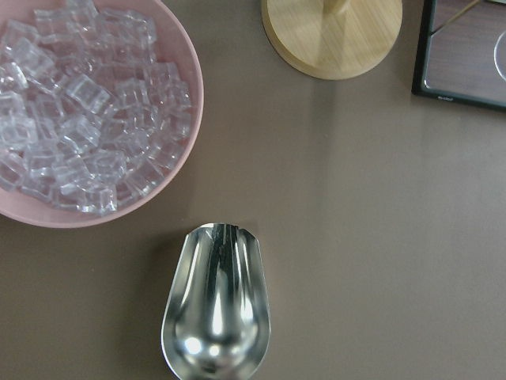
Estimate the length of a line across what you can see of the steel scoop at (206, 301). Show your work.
Real size ≈ 9.3 cm
Endpoints: (167, 301), (267, 301)
Size in pixels = 267 − 167 = 100 px
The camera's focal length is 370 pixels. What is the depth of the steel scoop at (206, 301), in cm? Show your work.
Depth = focal length × real size ÷ size in pixels = 370 × 9.3 ÷ 100 = 34.4 cm
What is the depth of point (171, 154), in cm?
29.7
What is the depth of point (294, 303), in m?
0.377
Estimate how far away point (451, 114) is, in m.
0.398
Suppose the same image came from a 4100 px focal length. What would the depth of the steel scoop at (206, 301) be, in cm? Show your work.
Depth = focal length × real size ÷ size in pixels = 4100 × 9.3 ÷ 100 = 381.3 cm
